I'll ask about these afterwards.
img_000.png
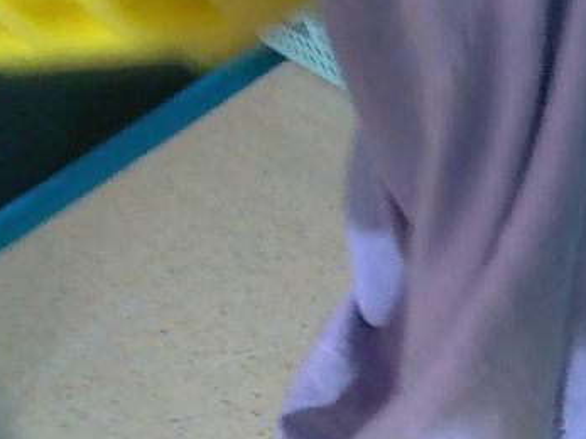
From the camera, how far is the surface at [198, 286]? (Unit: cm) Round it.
~51 cm

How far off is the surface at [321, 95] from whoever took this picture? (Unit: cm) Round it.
~64 cm

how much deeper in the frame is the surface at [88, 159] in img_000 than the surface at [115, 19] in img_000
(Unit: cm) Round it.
~63 cm

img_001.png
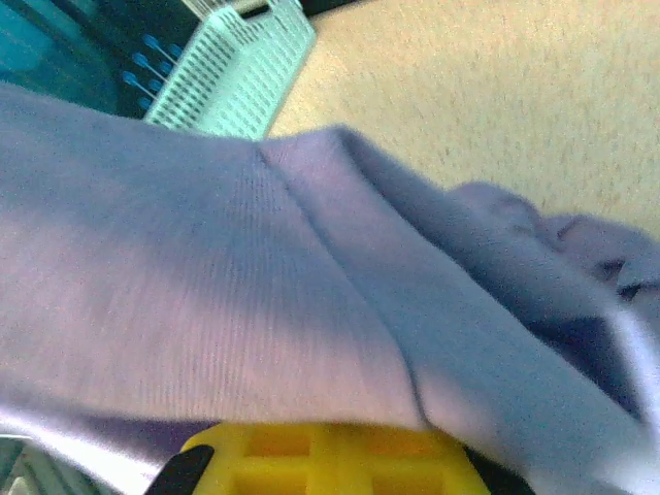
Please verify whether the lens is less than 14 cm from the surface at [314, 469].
yes

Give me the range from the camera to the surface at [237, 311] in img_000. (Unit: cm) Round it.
~47 cm

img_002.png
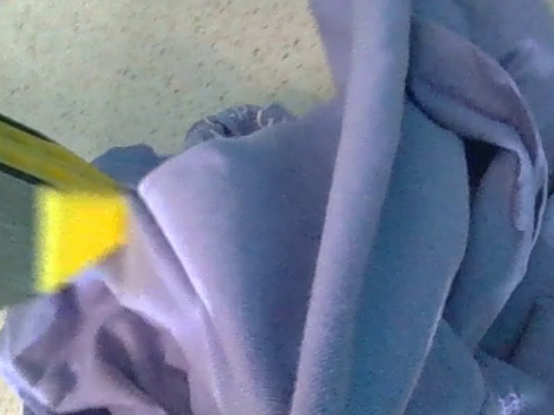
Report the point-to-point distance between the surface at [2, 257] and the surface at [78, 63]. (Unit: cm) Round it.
~31 cm

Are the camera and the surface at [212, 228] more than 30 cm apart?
no

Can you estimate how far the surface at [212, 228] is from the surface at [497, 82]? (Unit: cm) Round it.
~15 cm

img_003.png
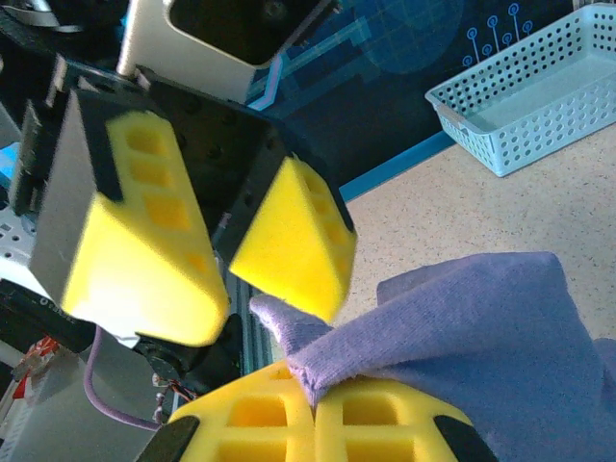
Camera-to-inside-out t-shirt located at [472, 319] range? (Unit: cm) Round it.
~9 cm

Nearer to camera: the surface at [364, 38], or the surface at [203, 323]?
the surface at [203, 323]

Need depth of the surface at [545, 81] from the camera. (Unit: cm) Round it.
~64 cm

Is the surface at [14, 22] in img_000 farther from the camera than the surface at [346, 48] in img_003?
no

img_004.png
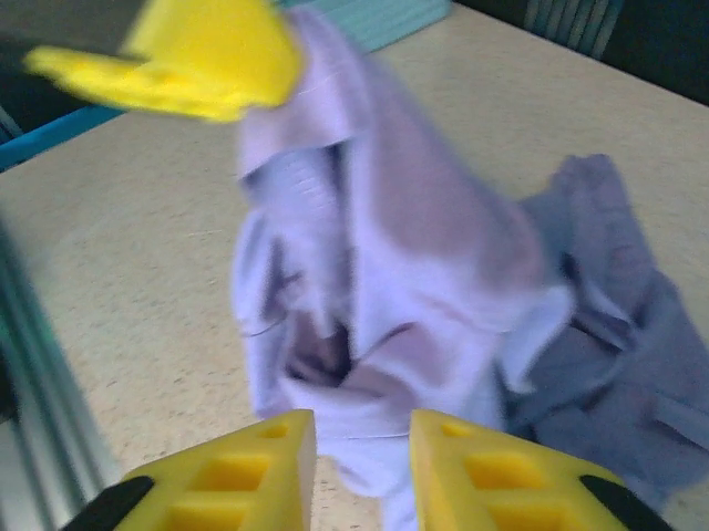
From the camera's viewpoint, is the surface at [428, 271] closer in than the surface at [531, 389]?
yes

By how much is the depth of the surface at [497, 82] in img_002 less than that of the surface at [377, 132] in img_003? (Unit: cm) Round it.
47 cm

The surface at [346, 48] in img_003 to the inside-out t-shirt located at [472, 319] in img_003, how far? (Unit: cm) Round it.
~62 cm

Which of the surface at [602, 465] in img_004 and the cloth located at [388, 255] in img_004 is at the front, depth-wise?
the cloth located at [388, 255] in img_004

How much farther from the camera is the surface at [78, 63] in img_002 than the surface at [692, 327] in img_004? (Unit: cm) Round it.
12 cm

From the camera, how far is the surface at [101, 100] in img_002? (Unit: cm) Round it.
~43 cm

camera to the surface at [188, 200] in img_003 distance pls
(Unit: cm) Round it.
~10 cm

